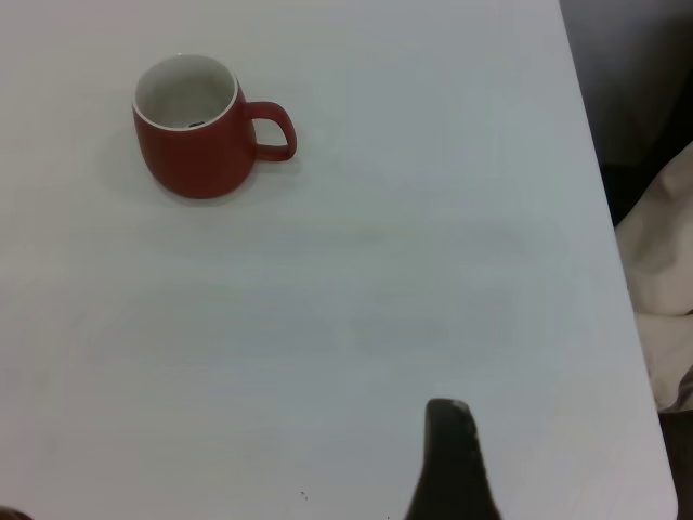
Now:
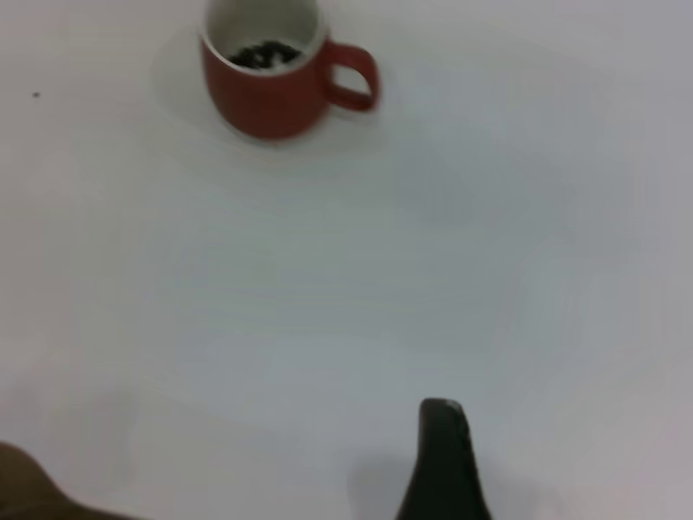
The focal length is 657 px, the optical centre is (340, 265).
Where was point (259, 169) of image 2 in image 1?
[202, 225]
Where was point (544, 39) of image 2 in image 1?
[425, 86]
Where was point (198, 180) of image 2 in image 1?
[148, 243]
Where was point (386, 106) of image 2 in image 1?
[305, 157]
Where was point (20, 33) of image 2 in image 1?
out of view
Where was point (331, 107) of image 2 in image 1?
[258, 164]
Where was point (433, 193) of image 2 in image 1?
[360, 216]
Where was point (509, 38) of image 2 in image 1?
[396, 89]
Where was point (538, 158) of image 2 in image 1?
[443, 174]
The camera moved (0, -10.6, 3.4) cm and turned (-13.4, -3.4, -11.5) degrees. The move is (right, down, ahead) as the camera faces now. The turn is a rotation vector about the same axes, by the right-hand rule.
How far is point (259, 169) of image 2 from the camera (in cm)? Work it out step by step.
Same point in image 1: (202, 225)
Lens distortion: small
With the camera's turn undone = (202, 225) rotated by (13.4, 3.4, 11.5) degrees = (264, 43)
Parallax in y = 43 − 169 = -126 px
Pixels from centre = 43 − 265 = -222 px
Depth = (focal length × move down − pixels from centre × move ahead) / parallax = (657 × (-10.6) − (-222) × 3.4) / (-126) = (-6964.2 − (-754.8)) / (-126) = -6209.4 / (-126) = 49.3 cm
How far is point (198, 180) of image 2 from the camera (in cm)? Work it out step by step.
Same point in image 1: (148, 243)
Lens distortion: small
With the camera's turn undone = (148, 243) rotated by (13.4, 3.4, 11.5) degrees = (206, 52)
Parallax in y = 52 − 180 = -128 px
Pixels from centre = 52 − 265 = -213 px
Depth = (focal length × move down − pixels from centre × move ahead) / parallax = (657 × (-10.6) − (-213) × 3.4) / (-128) = (-6964.2 − (-724.2)) / (-128) = -6240 / (-128) = 48.8 cm
